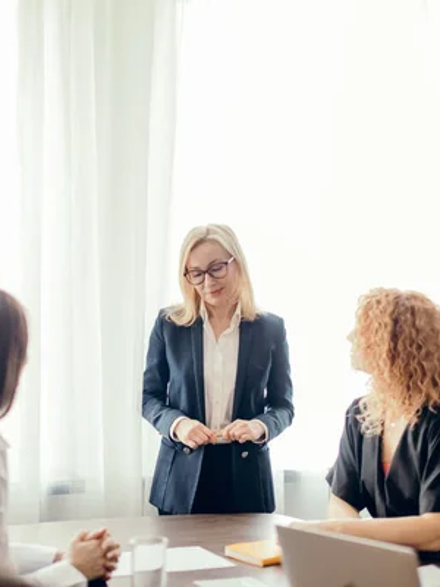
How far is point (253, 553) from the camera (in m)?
2.17
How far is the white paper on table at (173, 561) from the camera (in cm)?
213.5
